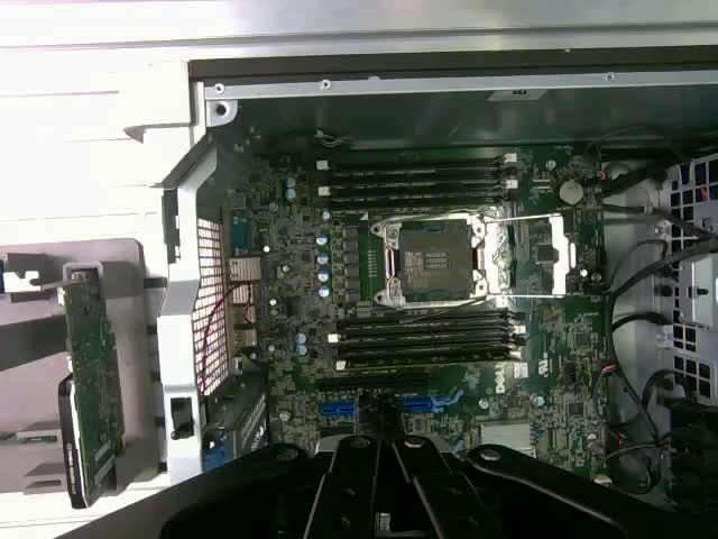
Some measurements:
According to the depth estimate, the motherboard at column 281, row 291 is 357mm from the camera.
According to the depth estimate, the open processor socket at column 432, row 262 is 359mm from the camera.
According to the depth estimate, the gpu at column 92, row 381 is 312mm from the camera.
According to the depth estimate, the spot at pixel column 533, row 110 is 265mm from the camera.
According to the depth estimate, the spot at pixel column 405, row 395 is 363mm from the camera.
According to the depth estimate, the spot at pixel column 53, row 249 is 367mm from the camera.
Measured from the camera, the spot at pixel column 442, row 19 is 367mm away.
